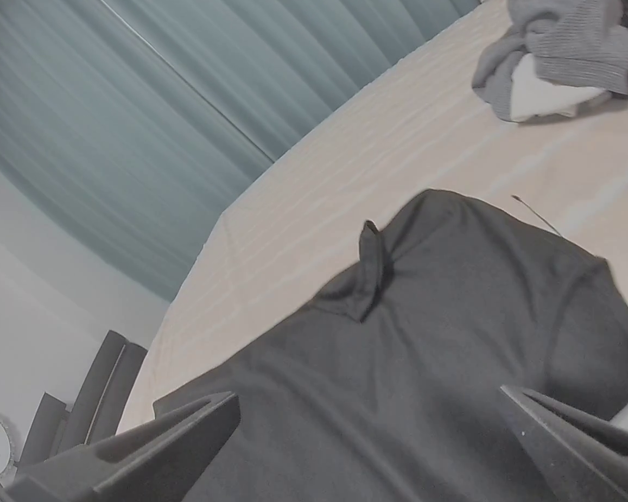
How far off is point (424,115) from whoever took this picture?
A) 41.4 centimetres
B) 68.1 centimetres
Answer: A
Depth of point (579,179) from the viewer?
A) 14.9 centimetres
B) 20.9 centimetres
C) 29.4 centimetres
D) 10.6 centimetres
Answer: A
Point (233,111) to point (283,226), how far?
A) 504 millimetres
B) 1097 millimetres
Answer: B
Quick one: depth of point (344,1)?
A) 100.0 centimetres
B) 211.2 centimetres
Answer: A
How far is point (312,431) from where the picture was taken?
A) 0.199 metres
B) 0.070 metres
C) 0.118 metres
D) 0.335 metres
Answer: A
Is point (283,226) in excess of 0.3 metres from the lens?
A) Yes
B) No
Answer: A
